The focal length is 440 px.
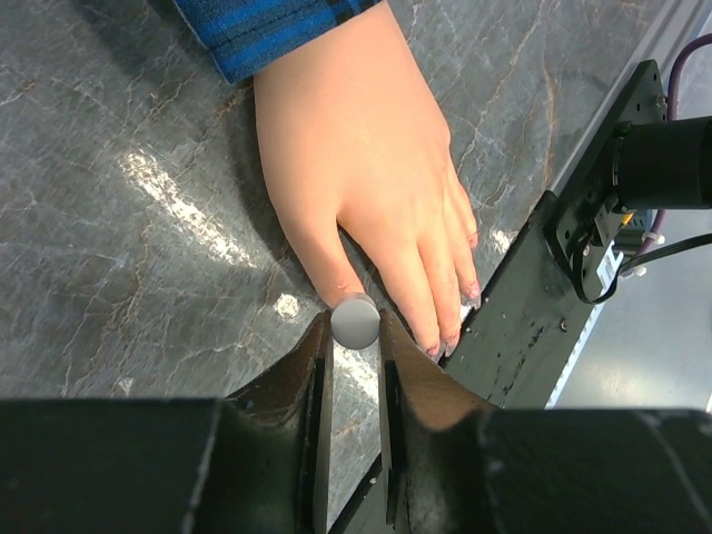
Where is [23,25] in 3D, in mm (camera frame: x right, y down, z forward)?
(-93, -67, 119)

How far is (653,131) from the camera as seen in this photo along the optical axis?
29.9cm

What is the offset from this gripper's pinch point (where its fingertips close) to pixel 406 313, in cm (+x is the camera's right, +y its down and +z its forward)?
(2.2, 0.2, 5.0)

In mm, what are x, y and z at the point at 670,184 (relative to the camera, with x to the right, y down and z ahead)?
(205, -56, 287)

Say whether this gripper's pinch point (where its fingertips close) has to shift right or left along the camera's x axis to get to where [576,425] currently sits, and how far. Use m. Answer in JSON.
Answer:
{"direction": "right", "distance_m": 0.018}

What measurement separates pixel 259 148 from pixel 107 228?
5.5 cm

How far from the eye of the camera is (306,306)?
0.185 m

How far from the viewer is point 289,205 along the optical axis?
0.152 metres

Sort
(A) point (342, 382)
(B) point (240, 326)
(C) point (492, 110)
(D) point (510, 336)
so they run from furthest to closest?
1. (D) point (510, 336)
2. (C) point (492, 110)
3. (A) point (342, 382)
4. (B) point (240, 326)

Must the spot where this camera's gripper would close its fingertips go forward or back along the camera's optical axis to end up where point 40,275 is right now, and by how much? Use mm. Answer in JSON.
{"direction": "back", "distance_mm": 22}

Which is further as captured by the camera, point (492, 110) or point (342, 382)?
point (492, 110)

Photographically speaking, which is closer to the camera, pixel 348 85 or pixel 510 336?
pixel 348 85

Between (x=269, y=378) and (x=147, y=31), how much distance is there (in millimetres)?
119

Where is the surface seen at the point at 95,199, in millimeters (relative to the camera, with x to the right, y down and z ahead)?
(-83, -21, 133)

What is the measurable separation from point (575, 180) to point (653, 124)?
7.0cm

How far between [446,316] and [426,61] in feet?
0.410

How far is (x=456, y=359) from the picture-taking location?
25.1 centimetres

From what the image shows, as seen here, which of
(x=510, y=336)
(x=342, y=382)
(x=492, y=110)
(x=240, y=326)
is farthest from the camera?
(x=510, y=336)

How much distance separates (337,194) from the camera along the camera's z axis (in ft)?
0.503

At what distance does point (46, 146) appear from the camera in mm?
125

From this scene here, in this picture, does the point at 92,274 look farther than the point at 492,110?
No

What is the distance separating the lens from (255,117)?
0.162 meters

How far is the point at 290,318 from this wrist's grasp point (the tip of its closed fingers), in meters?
0.043

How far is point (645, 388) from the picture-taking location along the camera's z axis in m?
0.446

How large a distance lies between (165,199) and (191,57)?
0.161 ft

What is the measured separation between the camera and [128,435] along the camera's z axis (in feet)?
0.109

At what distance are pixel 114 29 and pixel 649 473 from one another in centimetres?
16.5
